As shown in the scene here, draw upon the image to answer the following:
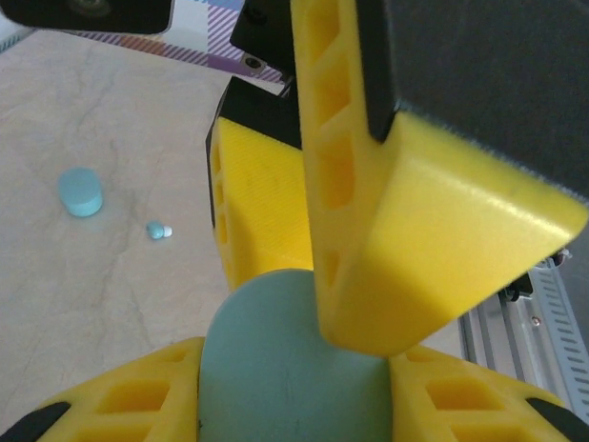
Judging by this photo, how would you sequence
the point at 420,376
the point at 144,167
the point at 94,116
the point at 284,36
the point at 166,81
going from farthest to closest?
the point at 166,81, the point at 94,116, the point at 144,167, the point at 284,36, the point at 420,376

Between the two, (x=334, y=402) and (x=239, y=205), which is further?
(x=239, y=205)

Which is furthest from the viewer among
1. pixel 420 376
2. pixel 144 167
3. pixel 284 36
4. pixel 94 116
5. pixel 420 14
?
pixel 94 116

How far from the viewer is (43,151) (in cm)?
46.2

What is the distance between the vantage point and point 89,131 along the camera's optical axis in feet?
1.637

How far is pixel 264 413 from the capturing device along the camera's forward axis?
0.070 m

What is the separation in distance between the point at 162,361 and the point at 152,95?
581mm

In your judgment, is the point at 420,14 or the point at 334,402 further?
the point at 334,402

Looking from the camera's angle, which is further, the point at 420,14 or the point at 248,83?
the point at 248,83

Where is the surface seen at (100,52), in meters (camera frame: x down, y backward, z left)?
(-0.288, -0.631, 0.332)

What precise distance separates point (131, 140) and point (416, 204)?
52.5cm

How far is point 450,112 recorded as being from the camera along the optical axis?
4.2 centimetres

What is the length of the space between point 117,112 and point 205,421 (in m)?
0.557

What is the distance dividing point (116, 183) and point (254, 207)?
0.394m

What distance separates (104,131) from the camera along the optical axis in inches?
19.84

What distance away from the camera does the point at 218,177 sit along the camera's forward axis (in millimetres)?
123

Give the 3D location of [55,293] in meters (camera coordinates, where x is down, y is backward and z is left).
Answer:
(0.069, -0.349, 0.225)

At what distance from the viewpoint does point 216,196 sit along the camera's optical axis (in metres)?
0.125

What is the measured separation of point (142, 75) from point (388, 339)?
0.659m

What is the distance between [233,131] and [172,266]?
0.303 m

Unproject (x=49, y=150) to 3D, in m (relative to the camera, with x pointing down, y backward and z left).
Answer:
(-0.088, -0.465, 0.309)

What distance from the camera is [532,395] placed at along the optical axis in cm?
6.2

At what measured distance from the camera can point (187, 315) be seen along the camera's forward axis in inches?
14.06
